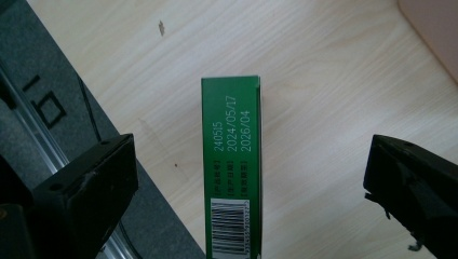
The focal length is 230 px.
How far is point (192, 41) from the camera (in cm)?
25.1
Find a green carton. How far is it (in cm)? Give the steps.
Pixel: (231, 94)
Edge pixels: (204, 167), (260, 167)
Size in pixels = 260 - 204 = 56 px
True size ≈ 2.7 cm
Distance = focal length · true size / size in pixels = 230 · 2.7 / 56 = 11.1 cm
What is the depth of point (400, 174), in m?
0.074
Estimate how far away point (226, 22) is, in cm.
24.5
